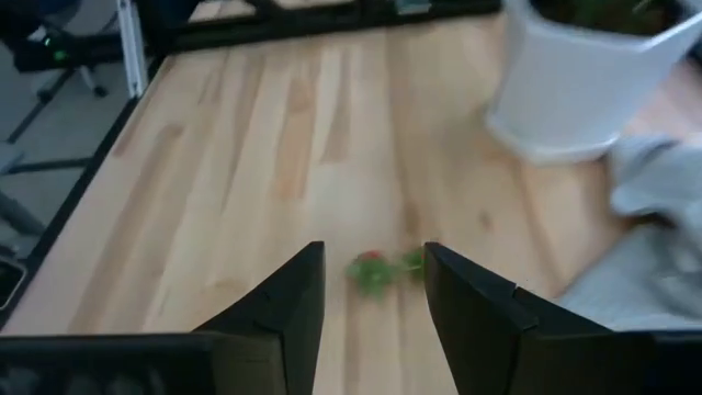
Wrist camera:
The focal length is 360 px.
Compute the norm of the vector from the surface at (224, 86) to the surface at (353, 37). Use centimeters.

20.9 cm

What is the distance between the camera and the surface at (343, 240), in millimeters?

333 mm

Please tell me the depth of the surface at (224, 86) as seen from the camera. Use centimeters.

51.8 cm

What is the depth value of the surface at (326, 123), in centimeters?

43.8 cm

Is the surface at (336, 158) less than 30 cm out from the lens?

No

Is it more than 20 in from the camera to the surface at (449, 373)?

No

